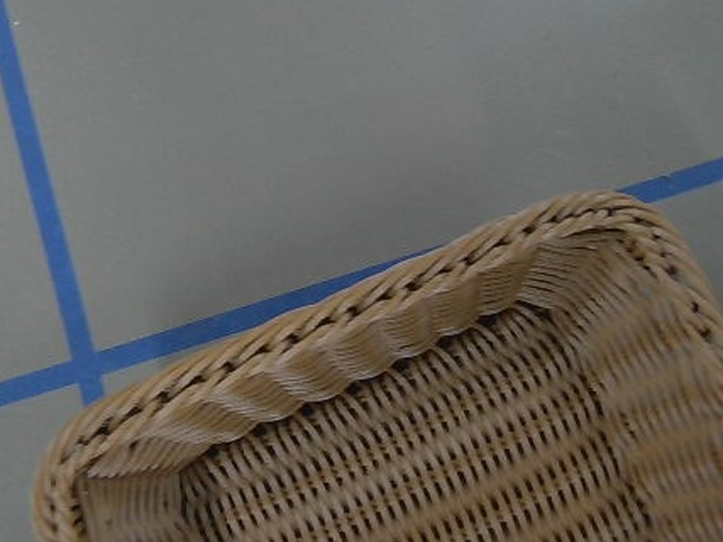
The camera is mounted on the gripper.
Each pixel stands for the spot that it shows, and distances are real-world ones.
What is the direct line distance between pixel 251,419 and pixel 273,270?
Pixel 251,419 and pixel 273,270 are 6.7 centimetres apart.

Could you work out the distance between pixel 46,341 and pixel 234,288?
Straight-line distance, pixel 46,341 to pixel 234,288: 8.3 centimetres.

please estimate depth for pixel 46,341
Pixel 46,341 appears at a camera distance of 33.9 centimetres.

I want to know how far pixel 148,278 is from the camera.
Pixel 148,278 appears at a camera distance of 34.3 centimetres.

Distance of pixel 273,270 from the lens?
Pixel 273,270 appears at a camera distance of 34.6 centimetres.

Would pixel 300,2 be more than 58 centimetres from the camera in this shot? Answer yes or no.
no

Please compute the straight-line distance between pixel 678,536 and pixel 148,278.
Taking depth into account, pixel 678,536 and pixel 148,278 are 23.9 centimetres apart.

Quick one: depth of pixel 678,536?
From the lens, pixel 678,536 is about 31.3 centimetres away.

